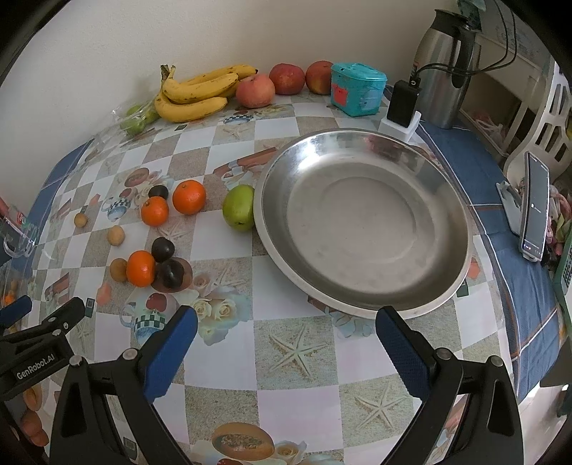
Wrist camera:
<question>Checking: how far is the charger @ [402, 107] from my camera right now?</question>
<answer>23.8 centimetres.</answer>
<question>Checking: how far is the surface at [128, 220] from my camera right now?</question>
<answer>24.6 centimetres.</answer>
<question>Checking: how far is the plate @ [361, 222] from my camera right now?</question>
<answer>22.2 centimetres.</answer>
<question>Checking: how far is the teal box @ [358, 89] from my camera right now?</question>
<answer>27.3 centimetres.</answer>
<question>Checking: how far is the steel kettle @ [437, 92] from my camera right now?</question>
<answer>27.9 centimetres.</answer>
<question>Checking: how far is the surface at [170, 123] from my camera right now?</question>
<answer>35.8 centimetres.</answer>
